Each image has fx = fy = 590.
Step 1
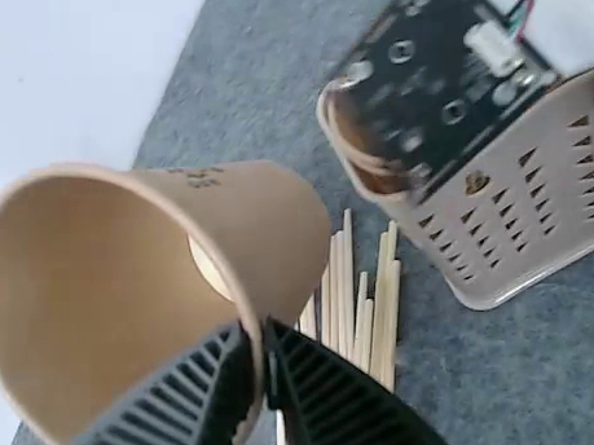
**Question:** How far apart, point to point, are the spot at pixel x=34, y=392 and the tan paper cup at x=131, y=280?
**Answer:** Roughly 4.5 centimetres

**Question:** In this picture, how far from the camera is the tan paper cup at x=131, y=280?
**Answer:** Roughly 18.8 centimetres

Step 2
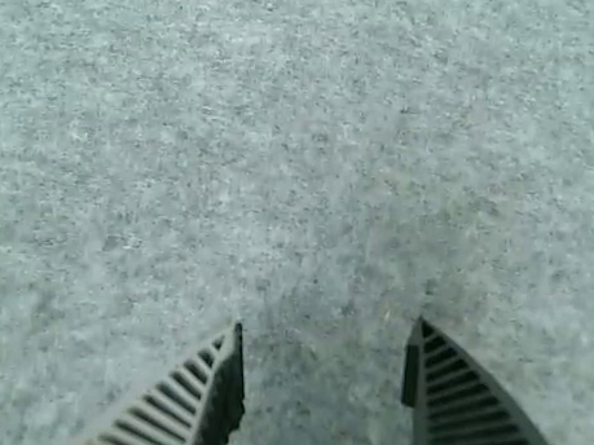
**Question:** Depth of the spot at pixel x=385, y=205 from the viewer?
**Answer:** Roughly 19.1 centimetres

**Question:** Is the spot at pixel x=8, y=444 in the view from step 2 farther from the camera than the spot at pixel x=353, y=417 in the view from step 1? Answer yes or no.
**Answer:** Yes

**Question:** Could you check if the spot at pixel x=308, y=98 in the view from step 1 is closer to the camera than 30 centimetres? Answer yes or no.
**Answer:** No

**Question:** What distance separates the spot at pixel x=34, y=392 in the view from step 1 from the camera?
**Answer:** Roughly 15.5 centimetres

